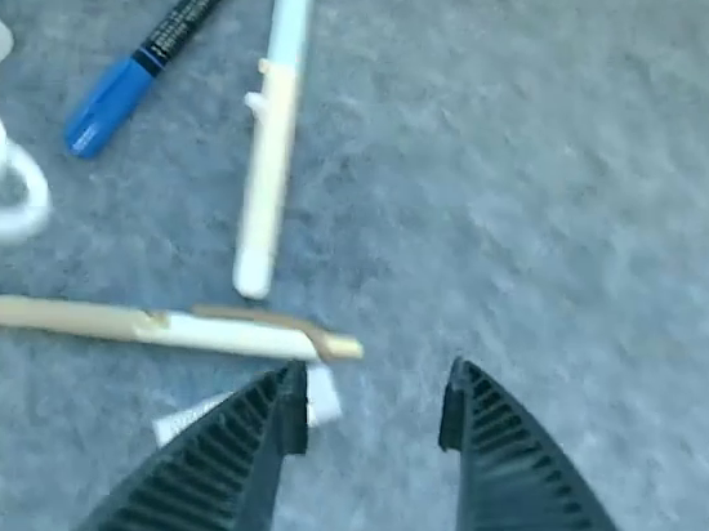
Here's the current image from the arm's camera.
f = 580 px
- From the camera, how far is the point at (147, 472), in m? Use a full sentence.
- From the lens, the point at (147, 472) is about 0.092 metres away.
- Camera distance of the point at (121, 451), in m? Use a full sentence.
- In camera coordinates, the point at (121, 451) has a depth of 0.203 metres.
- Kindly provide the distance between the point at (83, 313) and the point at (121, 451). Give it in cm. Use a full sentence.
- Measured in 3D, the distance from the point at (83, 313) to the point at (121, 451) is 5.0 centimetres.
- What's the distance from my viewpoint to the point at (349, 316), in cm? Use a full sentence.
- The point at (349, 316) sits 20.0 centimetres from the camera.
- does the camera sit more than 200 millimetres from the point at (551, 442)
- no
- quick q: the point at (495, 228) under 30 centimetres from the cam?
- yes
